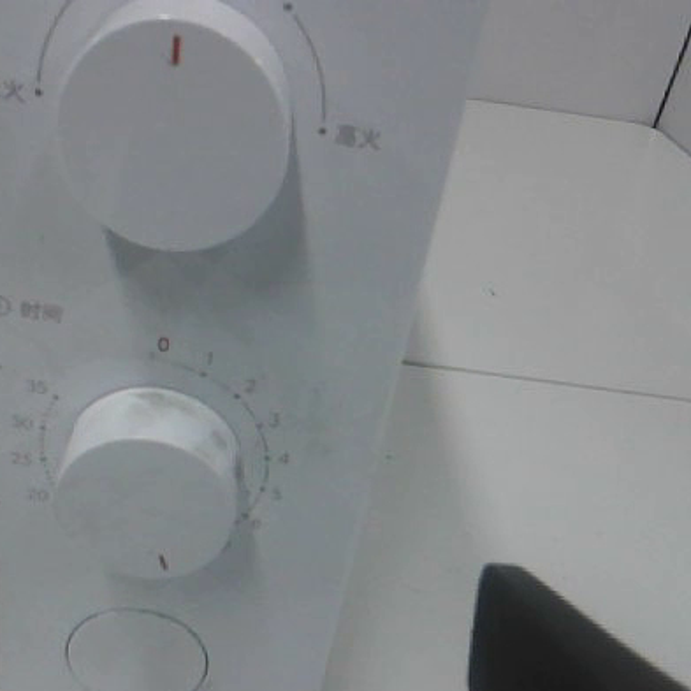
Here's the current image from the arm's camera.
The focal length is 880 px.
If you swept your eyes up from the bottom edge of the picture, which of the round button at (136, 660) or the power dial at (174, 122) would you come to first?
1. the power dial
2. the round button
2
If both were the same real size, which would look smaller in the photo: the round button at (136, 660) or the power dial at (174, 122)?
1. the power dial
2. the round button
2
Suppose you list the objects from nearest to farthest relative to the camera. Is the round button at (136, 660) listed earlier than the power dial at (174, 122)?
1. yes
2. no
2
